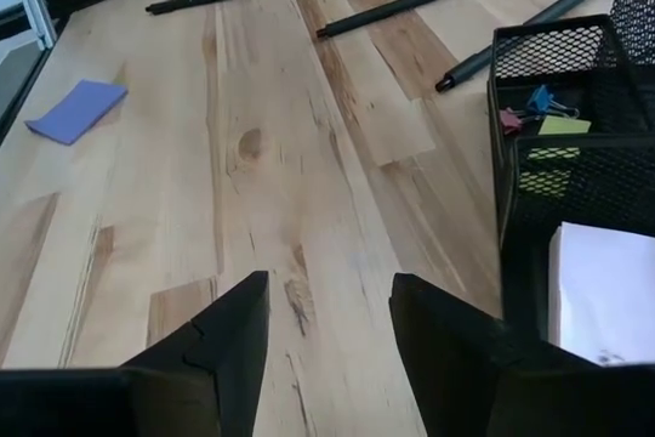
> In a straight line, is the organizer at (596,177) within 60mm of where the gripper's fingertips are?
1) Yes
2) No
2
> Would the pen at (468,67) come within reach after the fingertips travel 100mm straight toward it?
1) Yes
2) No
2
